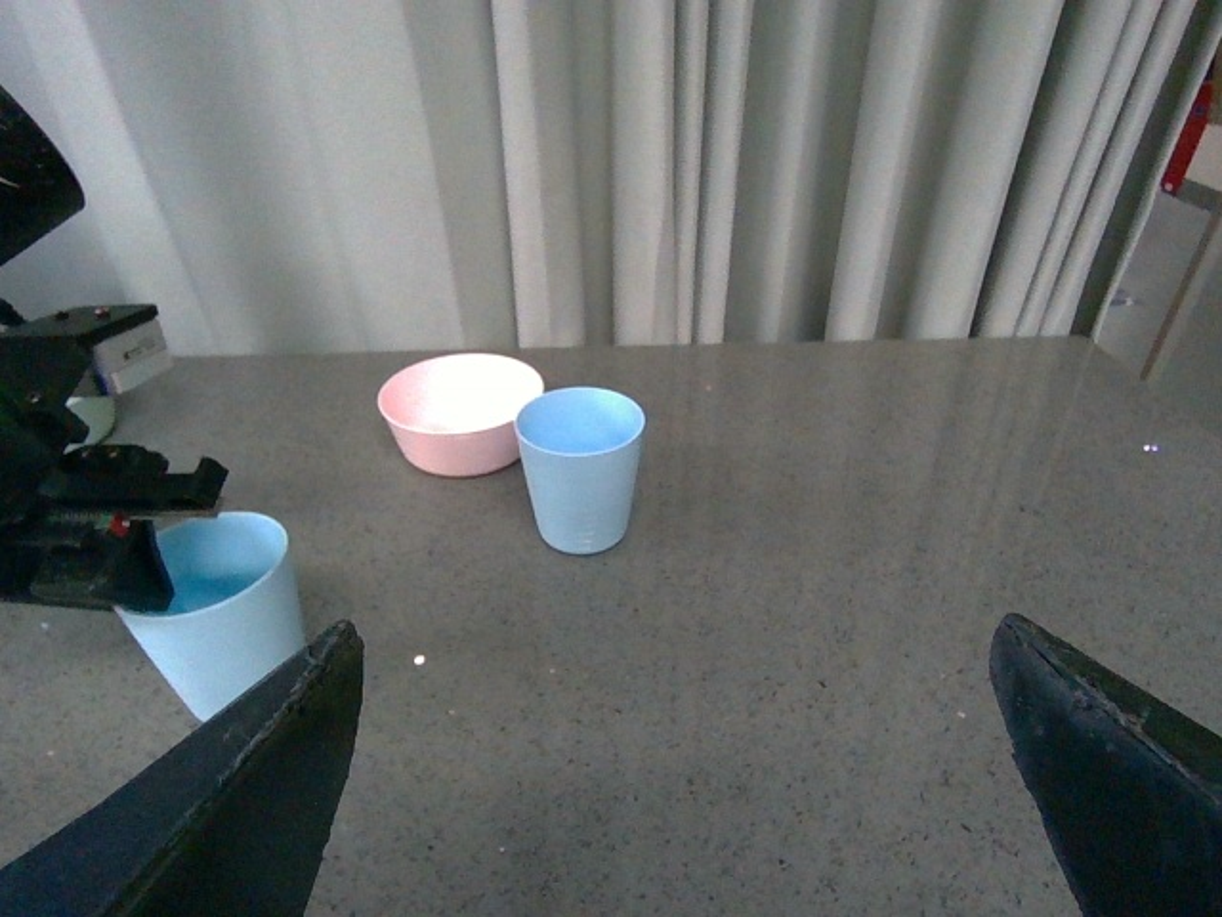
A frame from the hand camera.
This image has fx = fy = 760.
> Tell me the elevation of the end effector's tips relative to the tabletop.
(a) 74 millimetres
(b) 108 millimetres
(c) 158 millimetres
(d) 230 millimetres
d
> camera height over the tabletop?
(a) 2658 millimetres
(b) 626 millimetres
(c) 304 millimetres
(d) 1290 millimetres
c
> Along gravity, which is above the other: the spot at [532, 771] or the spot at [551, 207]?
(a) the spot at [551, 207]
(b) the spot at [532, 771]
a
